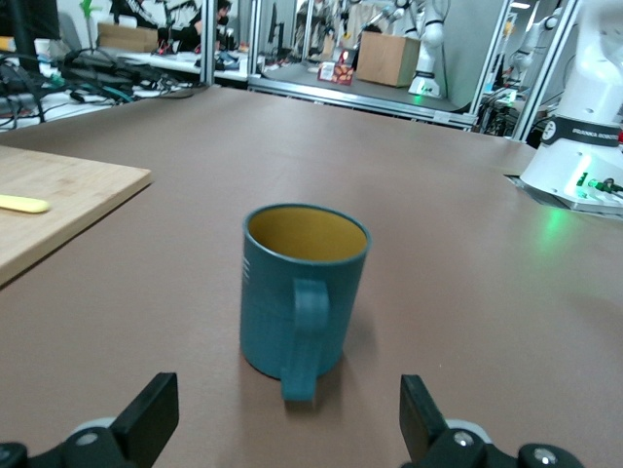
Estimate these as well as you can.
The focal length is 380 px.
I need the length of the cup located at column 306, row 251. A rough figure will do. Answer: approx. 128 mm
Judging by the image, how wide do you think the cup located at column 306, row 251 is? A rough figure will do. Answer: approx. 71 mm
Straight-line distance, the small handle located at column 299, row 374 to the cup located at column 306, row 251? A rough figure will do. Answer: approx. 95 mm
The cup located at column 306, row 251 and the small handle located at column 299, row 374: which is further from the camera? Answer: the cup
